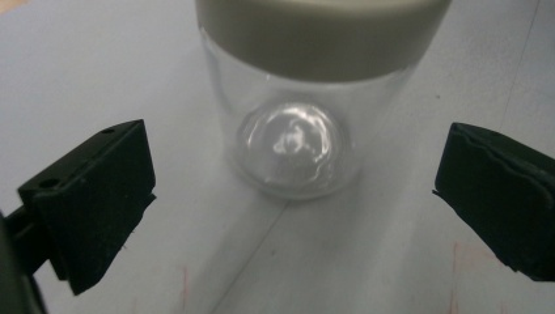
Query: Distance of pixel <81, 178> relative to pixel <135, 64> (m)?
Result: Between pixel <135, 64> and pixel <81, 178>, the distance is 0.19 m.
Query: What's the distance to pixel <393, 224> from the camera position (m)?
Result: Pixel <393, 224> lies at roughly 0.16 m from the camera.
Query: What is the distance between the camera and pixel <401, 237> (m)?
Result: The range from the camera to pixel <401, 237> is 0.15 m.
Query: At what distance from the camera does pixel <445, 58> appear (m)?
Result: Pixel <445, 58> appears at a camera distance of 0.23 m.
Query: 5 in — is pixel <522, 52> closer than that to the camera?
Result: No
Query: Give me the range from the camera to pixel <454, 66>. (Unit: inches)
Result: The depth of pixel <454, 66> is 9 in.
